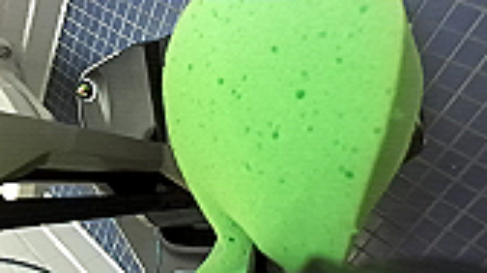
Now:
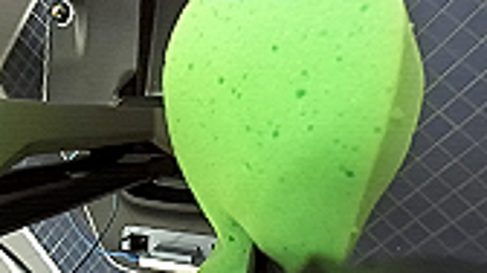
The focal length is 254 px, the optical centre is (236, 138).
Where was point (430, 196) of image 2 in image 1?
out of view
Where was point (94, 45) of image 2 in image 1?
[117, 111]
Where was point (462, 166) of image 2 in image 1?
out of view
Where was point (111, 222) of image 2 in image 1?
[160, 269]
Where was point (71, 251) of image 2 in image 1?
out of view
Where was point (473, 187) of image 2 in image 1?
out of view
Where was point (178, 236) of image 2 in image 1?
out of view
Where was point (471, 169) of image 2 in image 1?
out of view
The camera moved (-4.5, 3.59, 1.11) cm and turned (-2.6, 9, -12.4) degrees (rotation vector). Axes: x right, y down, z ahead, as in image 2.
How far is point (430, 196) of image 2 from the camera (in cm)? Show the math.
Same point in image 1: out of view, so can't triangulate
Estimated depth: about 57.3 cm
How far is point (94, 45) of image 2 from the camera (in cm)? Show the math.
Same point in image 1: (117, 111)
Lens distortion: small
With the camera's turn undone = (117, 111) rotated by (2.6, -9, 12.4) degrees = (74, 64)
Parallax in x = 74 - 94 = -20 px
Pixels from centre = 74 - 236 = -162 px
Depth = (focal length * move right - pixels from centre * move ahead) / parallax = (254 * (-4.5) - (-162) * 1.11) / (-20) = (-1143 - (-179.82)) / (-20) = -963.18 / (-20) = 48.2 cm
